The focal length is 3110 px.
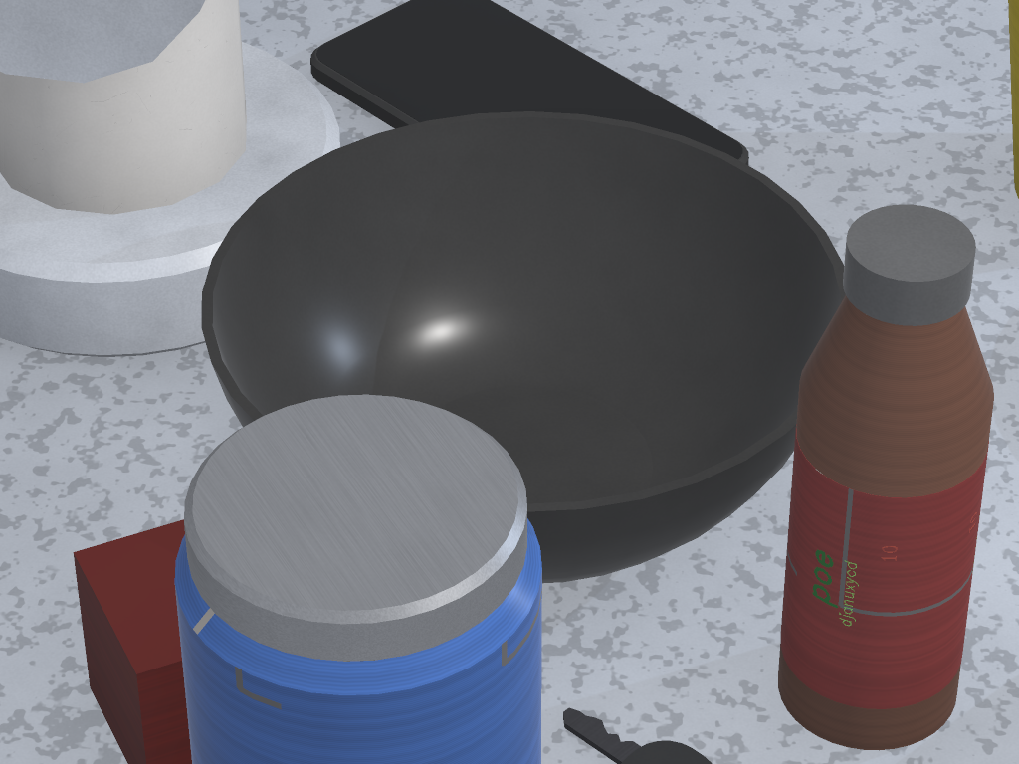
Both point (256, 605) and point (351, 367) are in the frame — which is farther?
point (351, 367)

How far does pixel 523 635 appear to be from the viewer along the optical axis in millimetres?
689

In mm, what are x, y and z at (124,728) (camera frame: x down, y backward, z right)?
(87, -786, -97)

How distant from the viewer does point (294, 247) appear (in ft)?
2.906

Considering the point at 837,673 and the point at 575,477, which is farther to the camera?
the point at 575,477

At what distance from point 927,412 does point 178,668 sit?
0.191 m

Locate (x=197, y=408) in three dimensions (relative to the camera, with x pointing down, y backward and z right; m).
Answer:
(0.008, -0.905, -0.091)

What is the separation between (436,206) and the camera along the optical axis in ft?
2.989

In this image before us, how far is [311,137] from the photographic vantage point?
3.115 feet

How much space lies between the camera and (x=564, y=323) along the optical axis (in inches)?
36.00

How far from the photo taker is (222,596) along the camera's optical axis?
26.41 inches

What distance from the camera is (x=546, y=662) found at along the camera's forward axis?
823 millimetres

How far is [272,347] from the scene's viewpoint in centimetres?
87.2

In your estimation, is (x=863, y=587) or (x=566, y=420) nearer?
(x=863, y=587)

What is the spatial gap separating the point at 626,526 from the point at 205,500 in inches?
5.43

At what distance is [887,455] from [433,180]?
22.0 centimetres

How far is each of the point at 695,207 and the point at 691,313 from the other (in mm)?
31
